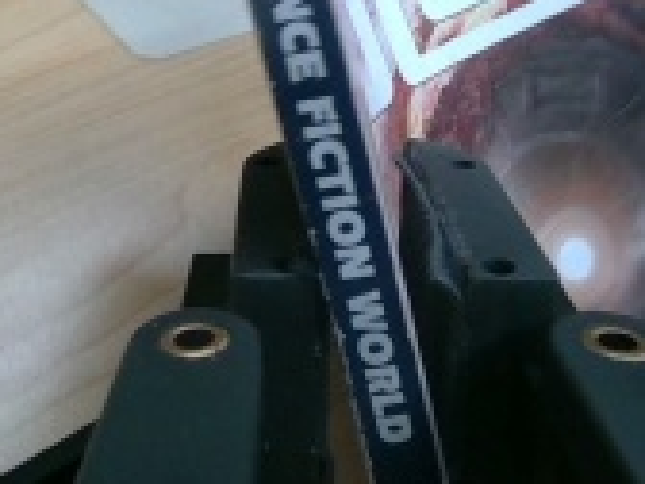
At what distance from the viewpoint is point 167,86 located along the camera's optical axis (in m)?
0.299

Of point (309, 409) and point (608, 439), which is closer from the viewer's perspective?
point (608, 439)

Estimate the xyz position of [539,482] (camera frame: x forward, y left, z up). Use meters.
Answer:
(0.078, -0.019, -0.021)

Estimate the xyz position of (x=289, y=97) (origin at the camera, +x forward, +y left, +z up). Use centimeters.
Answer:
(6.8, 0.3, 1.2)

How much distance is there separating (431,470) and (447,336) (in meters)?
0.012

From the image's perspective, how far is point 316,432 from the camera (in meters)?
0.083

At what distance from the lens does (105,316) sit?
230 millimetres

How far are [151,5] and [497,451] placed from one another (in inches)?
10.93

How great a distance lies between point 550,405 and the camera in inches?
2.80

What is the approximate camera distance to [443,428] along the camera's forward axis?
0.273 feet

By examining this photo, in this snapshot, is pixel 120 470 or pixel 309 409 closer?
pixel 120 470

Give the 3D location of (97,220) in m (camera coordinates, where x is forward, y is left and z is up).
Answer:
(0.249, 0.068, 0.007)

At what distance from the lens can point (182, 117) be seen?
0.957 ft

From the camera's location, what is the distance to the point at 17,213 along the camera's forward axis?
237 mm

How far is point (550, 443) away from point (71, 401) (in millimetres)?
160

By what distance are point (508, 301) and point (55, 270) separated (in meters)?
0.180

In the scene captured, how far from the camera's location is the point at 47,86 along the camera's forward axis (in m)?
0.274

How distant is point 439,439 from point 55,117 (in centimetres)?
21.7

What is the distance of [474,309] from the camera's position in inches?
3.08

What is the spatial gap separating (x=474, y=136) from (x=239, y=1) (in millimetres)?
222
